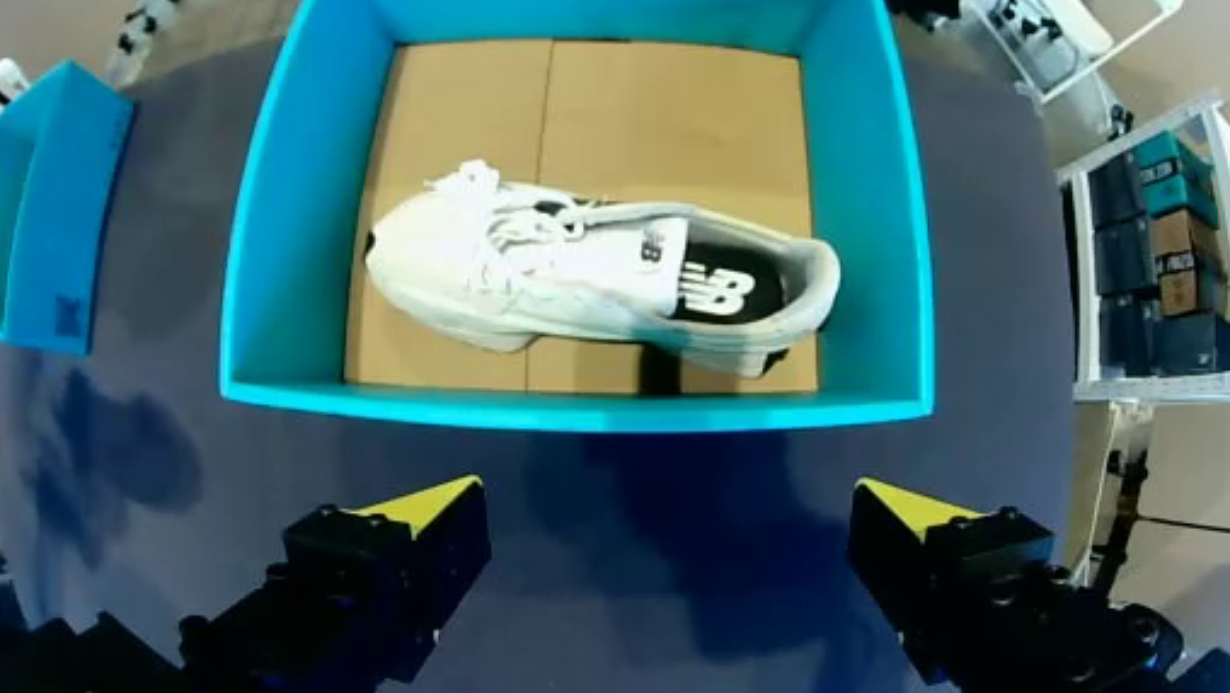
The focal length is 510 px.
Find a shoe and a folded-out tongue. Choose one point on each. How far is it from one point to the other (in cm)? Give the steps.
Shoe: at (495, 262), depth ≈ 26.4 cm
Folded-out tongue: at (633, 262), depth ≈ 25.7 cm
Difference in the image plane ≈ 7.6 cm
Depth difference = 26.4 − 25.7 = 0.7 cm
Straight-line distance = √(difference in the image plane² + depth difference²) = √(7.6² + 0.7²) = 7.6 cm
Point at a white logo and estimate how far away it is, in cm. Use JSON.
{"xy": [720, 289], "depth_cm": 32.1}
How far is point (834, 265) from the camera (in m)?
0.25
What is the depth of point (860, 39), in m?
0.29
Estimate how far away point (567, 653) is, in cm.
31.7
